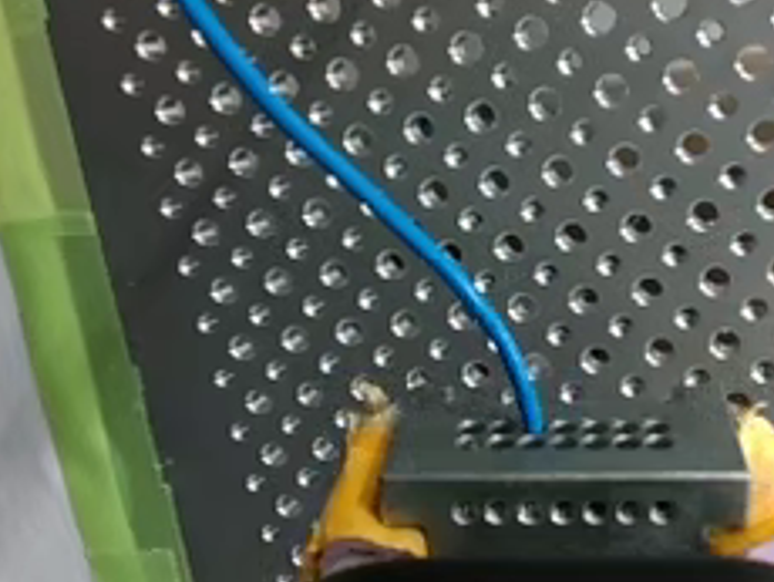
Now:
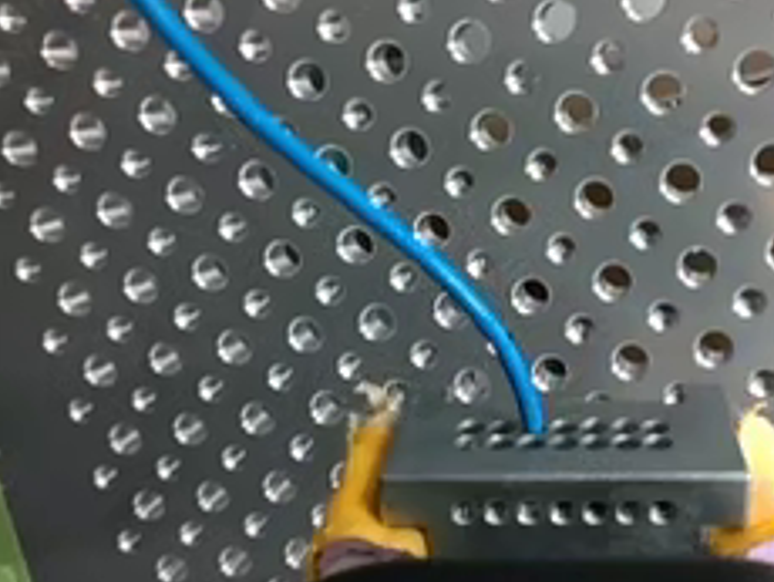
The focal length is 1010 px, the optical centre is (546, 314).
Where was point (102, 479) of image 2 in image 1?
[253, 484]
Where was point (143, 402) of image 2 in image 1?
[287, 426]
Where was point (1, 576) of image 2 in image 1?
[163, 557]
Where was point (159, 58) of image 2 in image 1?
[318, 173]
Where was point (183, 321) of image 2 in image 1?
[323, 367]
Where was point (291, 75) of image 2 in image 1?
[418, 189]
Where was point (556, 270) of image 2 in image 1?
[614, 341]
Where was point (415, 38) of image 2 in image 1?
[514, 167]
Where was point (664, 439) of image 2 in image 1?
on the gripper
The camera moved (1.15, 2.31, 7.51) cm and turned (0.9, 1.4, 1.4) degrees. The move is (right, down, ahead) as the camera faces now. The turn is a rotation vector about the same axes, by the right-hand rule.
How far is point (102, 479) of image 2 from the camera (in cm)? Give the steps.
Same point in image 1: (253, 484)
Lens distortion: small
Without the rotation = (253, 484) rotated by (-0.9, -1.4, -1.4) degrees = (230, 509)
Disparity in x = 230 − 102 = 128 px
Pixels from centre = 230 − 546 = -316 px
Depth = (focal length × move right − pixels from centre × move ahead) / disparity = (1010 × 1.15 − (-316) × 7.51) / 128 = (1161.5 − (-2373.16)) / 128 = 3534.66 / 128 = 27.6 cm
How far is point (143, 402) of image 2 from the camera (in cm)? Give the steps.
Same point in image 1: (287, 426)
Lens distortion: small
Without the rotation = (287, 426) rotated by (-0.9, -1.4, -1.4) degrees = (263, 450)
Disparity in x = 263 − 143 = 120 px
Pixels from centre = 263 − 546 = -283 px
Depth = (focal length × move right − pixels from centre × move ahead) / disparity = (1010 × 1.15 − (-283) × 7.51) / 120 = (1161.5 − (-2125.33)) / 120 = 3286.83 / 120 = 27.4 cm
